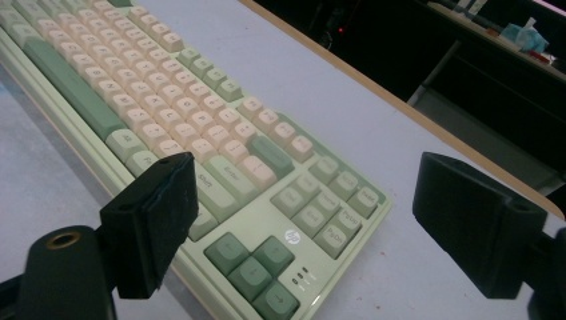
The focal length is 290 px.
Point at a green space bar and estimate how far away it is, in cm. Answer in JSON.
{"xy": [87, 103], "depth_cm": 19.9}
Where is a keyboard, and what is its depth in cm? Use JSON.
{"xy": [138, 100], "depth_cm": 22.1}
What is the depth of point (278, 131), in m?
0.23
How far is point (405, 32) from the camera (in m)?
1.58
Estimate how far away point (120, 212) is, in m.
0.06
